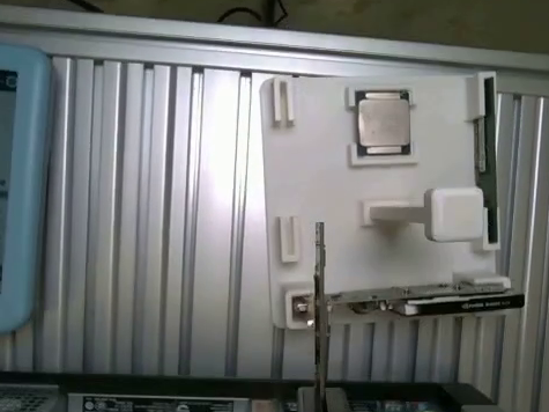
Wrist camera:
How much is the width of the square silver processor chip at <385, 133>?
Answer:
1.6 in
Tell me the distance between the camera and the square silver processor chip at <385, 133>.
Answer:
14.6 in
